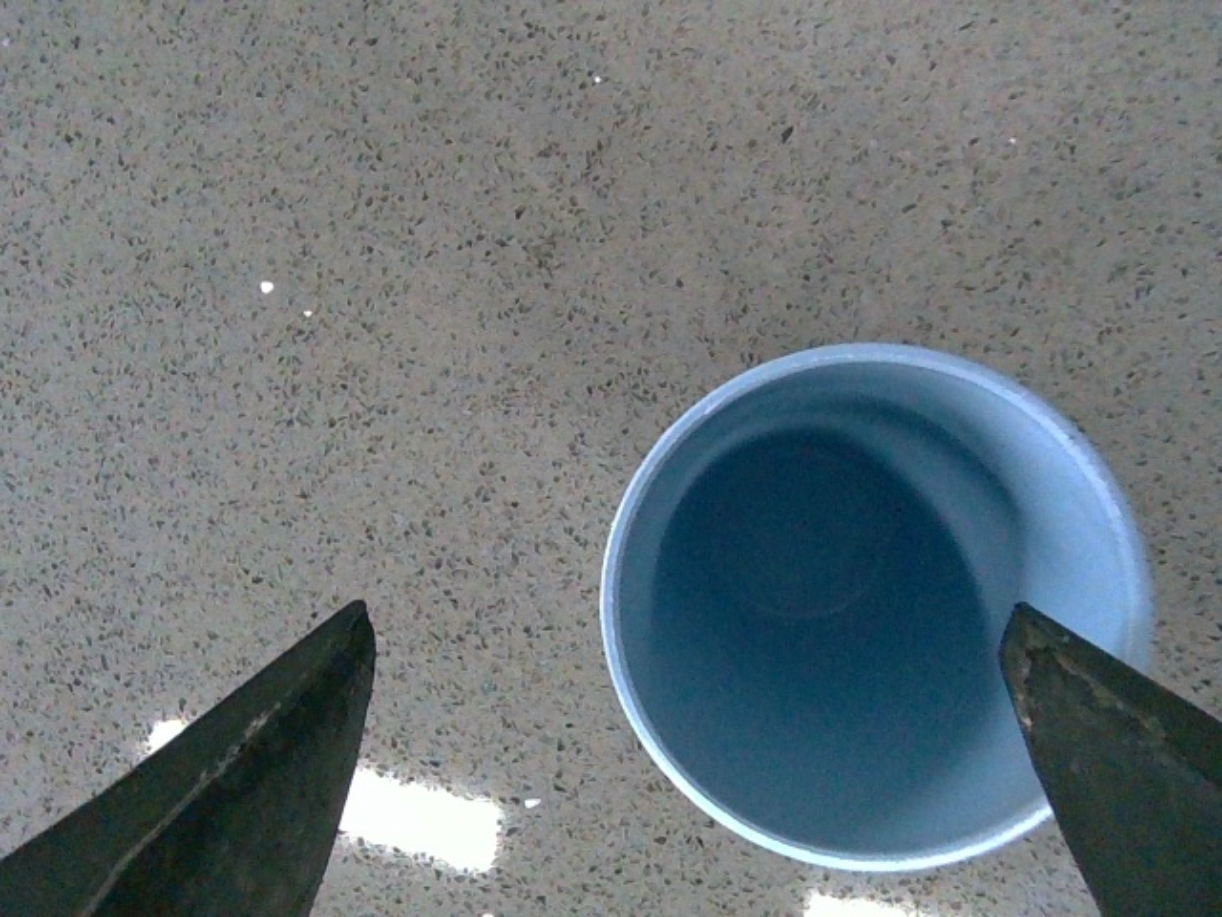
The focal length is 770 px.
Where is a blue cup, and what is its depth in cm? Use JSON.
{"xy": [833, 533], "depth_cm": 21.0}
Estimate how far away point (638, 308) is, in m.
0.218
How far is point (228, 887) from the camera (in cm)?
6.8
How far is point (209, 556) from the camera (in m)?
0.237
